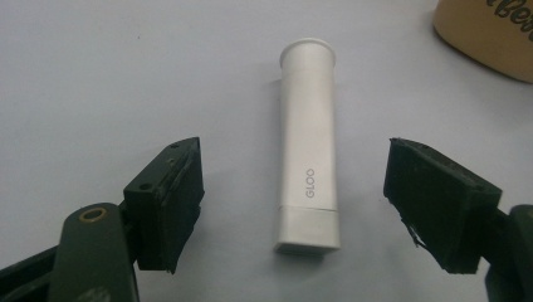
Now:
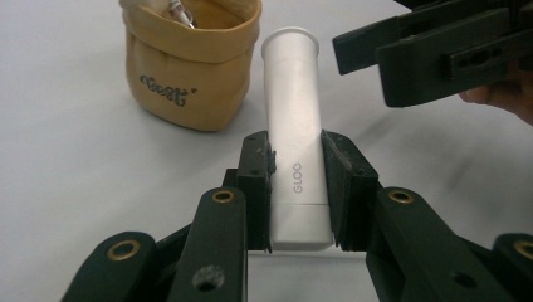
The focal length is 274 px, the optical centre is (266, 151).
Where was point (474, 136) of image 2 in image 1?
out of view
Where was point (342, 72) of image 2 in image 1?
moved
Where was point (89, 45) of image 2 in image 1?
out of view
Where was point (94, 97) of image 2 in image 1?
[384, 20]
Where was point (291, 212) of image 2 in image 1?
moved
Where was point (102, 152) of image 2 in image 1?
[410, 79]
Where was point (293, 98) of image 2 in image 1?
moved
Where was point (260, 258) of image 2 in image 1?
out of view
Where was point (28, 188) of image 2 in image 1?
[352, 98]
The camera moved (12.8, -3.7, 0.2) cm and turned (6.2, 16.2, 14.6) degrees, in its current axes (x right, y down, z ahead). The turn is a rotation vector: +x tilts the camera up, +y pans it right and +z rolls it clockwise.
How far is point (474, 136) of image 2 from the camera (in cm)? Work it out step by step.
Match in image 1: out of view, so can't triangulate
Depth ≈ 24.7 cm
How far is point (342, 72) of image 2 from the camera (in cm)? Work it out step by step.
Match in image 1: it moved, so can't triangulate
Depth ≈ 17.9 cm
